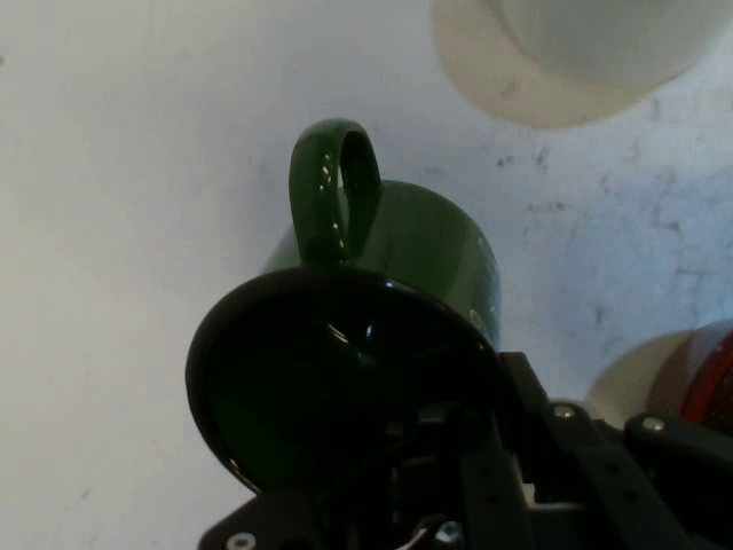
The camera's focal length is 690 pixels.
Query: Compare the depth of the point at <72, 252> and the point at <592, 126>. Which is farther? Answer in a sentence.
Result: Given the point at <72, 252> and the point at <592, 126>, the farther one from the lens is the point at <72, 252>.
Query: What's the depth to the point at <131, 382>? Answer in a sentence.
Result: The scene depth at the point at <131, 382> is 335 millimeters.
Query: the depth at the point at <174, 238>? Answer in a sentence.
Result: The depth of the point at <174, 238> is 337 millimeters.
